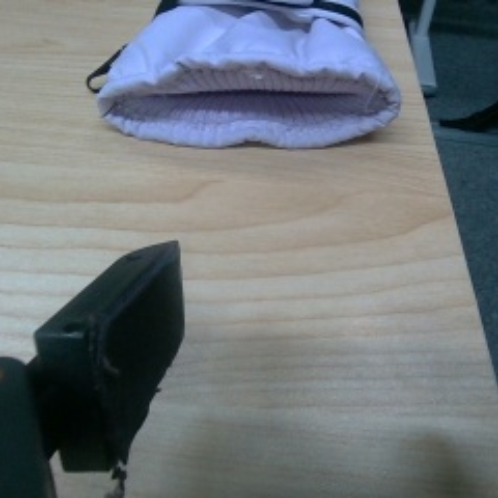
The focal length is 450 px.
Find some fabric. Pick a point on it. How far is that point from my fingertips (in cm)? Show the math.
Where the fingertips would meet: pixel (343, 283), depth ≈ 11.2 cm
Fabric: pixel (239, 71), depth ≈ 16.4 cm
Ahead = object depth - fingertip depth = 16.4 - 11.2 = 5.2 cm
Right of the fingertips ≈ -3.4 cm
Down from the fingertips ≈ -7.3 cm
Total distance = √(ahead² + right² + down²) = √(5.2² + (-3.4)² + (-7.3)²) = 9.6 cm
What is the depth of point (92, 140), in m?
0.179
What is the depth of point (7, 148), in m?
0.172
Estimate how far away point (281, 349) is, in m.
0.126
